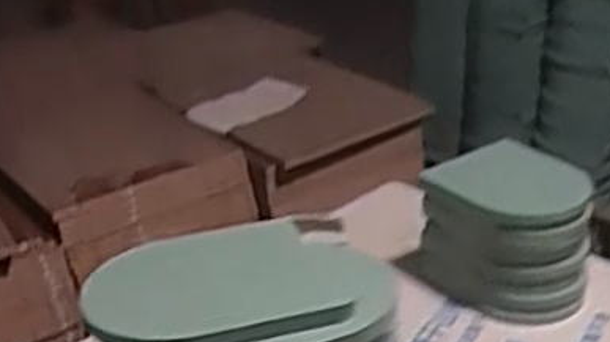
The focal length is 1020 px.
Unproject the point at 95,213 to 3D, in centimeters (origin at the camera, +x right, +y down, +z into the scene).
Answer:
(-31.9, 6.5, 155.7)

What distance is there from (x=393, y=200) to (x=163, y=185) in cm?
40.4

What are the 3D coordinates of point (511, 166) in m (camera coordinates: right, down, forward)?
(0.238, -0.005, 1.181)

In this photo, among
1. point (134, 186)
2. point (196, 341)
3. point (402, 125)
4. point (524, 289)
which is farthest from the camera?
point (402, 125)

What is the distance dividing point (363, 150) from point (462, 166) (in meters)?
0.52

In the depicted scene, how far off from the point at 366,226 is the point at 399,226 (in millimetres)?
43

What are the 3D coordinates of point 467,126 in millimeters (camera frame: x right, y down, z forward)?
(329, -89, 2080)

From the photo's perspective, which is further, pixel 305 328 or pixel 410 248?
pixel 410 248

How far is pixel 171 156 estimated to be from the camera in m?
1.68

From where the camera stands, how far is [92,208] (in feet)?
5.07

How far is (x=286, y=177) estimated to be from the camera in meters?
1.66

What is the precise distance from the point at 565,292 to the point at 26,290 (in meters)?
0.78

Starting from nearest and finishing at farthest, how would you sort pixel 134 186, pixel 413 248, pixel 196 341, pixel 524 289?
pixel 196 341
pixel 524 289
pixel 413 248
pixel 134 186

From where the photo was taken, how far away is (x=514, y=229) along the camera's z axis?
1.12 meters

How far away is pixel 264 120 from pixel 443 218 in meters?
0.65

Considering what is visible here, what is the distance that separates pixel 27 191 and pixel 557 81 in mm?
937

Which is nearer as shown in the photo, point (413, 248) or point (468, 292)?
point (468, 292)

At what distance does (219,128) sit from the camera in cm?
178.5

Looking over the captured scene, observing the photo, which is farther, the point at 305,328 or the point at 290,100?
the point at 290,100

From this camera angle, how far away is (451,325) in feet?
3.77

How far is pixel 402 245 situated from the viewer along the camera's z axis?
4.374 ft

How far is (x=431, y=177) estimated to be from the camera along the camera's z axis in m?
1.18

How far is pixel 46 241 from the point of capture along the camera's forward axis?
1450 mm
